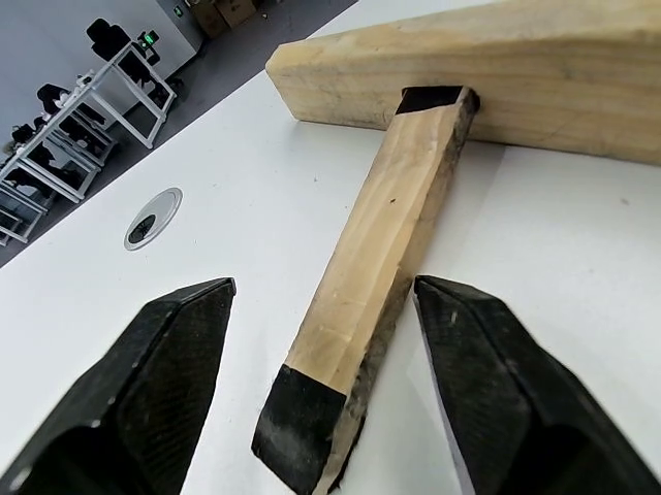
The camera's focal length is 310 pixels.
Operator: Depth estimate for the flat leg located at column 364, row 245, please.
a) 0.640 metres
b) 0.187 metres
c) 0.346 metres
d) 0.101 metres
Robot: d)
Operator: Estimate the true distance between the flat leg located at column 364, row 245 and point column 624, row 363.
a) 0.149 metres
b) 0.036 metres
c) 0.074 metres
Robot: c)
Operator: I need the actual distance from point column 386, row 239 to point column 341, row 141, not the on-screen one.
a) 0.151 metres
b) 0.098 metres
Robot: b)
Operator: Next, the distance between point column 554, row 53 and point column 399, row 416.
a) 0.613 metres
b) 0.346 metres
c) 0.195 metres
d) 0.110 metres
Robot: d)
Operator: Depth order question: does point column 554, row 53 come after point column 341, row 141 going away from the camera?
a) No
b) Yes
Robot: a)
Operator: I want to know how far point column 586, row 62 is from the camera.
a) 0.144 metres
b) 0.046 metres
c) 0.081 metres
Robot: c)
Operator: Give me the depth of point column 594, row 120.
a) 0.059 metres
b) 0.093 metres
Robot: b)
Operator: Depth reading at point column 386, row 239?
a) 0.097 metres
b) 0.041 metres
c) 0.063 metres
Robot: a)
